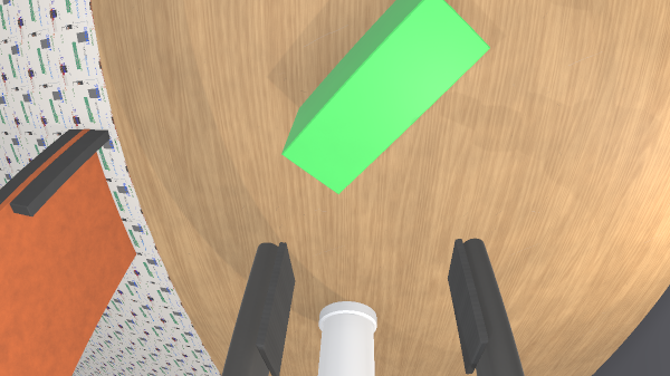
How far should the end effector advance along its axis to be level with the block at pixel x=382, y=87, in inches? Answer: 6.0 inches
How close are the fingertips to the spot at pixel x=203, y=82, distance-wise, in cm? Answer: 29.6 centimeters
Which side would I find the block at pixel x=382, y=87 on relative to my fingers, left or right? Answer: right
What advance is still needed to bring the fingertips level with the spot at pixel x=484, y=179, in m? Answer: 0.244 meters
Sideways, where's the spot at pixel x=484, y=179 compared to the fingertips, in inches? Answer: right: 5.4 inches
